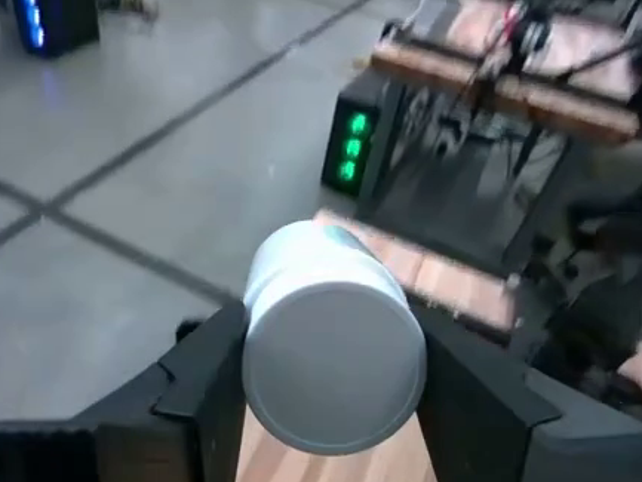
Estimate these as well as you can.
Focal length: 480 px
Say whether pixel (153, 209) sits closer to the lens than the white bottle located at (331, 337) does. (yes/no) no
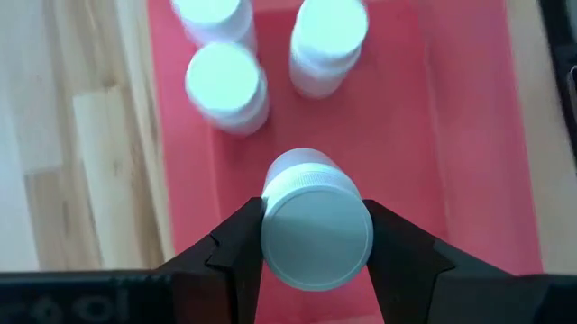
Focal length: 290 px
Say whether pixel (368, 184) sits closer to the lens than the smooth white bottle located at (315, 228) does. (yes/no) no
